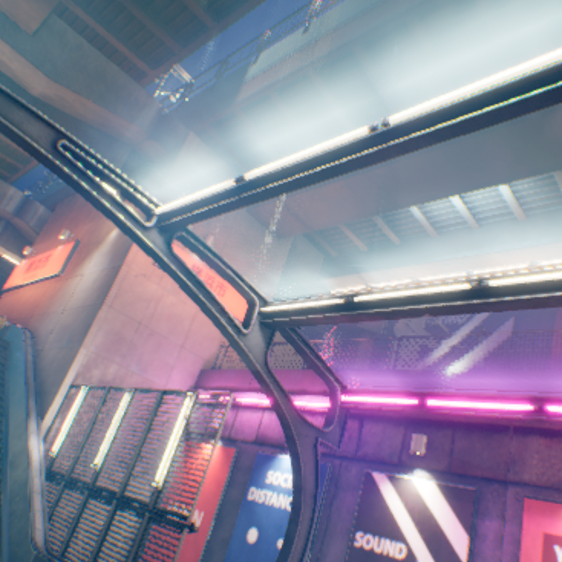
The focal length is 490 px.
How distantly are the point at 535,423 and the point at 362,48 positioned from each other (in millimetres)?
10961

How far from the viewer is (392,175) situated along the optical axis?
16.0 metres

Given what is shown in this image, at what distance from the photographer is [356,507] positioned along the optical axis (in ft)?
35.5

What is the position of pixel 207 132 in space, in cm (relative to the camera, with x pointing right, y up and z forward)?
(-284, 584, 1973)

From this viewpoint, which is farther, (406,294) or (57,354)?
(57,354)

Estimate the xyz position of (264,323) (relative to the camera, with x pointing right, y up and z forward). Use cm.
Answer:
(-32, -89, 1003)

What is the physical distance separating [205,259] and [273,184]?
305 cm

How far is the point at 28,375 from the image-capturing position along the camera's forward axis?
608 inches

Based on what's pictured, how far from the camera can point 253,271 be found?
2041 cm

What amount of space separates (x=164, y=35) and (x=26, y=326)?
12114 mm

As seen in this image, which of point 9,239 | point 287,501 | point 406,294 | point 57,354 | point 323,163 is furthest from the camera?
point 9,239

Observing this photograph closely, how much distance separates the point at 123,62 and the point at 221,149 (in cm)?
465

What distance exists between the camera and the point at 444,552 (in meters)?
9.07

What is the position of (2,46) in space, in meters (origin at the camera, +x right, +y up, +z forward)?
(-8.24, 6.95, 15.25)

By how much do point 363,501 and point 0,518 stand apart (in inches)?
330

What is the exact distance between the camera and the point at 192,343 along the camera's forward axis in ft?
58.6

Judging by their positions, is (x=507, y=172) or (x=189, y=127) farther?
(x=189, y=127)

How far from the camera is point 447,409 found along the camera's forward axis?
9.66 meters

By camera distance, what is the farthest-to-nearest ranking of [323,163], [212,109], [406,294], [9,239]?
[9,239] > [212,109] > [406,294] > [323,163]

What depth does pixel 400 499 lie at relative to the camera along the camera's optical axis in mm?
10195

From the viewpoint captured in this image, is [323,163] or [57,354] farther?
[57,354]

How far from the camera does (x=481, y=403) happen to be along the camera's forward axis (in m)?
9.16

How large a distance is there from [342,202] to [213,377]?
25.7ft
